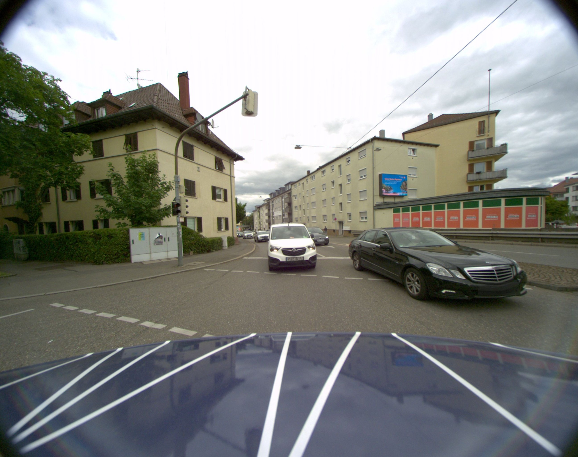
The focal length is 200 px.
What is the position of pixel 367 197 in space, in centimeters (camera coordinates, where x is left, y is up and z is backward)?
(-1037, 448, -2731)

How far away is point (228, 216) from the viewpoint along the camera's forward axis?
20.9 metres

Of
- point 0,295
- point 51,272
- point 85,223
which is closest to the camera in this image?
point 0,295

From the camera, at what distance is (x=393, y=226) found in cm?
2309

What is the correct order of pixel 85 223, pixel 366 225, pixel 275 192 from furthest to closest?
pixel 275 192
pixel 366 225
pixel 85 223

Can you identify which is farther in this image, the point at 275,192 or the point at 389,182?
the point at 275,192

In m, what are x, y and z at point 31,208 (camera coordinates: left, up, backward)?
(22.47, 1.92, -17.62)

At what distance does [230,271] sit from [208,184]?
12221 mm

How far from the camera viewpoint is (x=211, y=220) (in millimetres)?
18392

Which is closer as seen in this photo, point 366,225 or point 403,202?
point 403,202

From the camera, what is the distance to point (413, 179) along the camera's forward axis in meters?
27.3

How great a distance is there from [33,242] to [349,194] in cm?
3182

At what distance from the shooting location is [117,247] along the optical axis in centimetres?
955

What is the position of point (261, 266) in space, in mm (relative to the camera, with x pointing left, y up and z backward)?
(1288, -1628, -9245)

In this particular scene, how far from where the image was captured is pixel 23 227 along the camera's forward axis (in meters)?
18.5

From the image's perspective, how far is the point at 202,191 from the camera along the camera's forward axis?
17341 mm

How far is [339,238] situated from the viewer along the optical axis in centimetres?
2474

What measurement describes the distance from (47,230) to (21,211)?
2462 mm

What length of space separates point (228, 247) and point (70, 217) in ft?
41.5

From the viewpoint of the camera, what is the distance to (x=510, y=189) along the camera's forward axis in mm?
14589

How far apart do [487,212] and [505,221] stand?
1.16 metres

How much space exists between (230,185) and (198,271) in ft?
47.7

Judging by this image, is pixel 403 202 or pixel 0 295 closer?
pixel 0 295
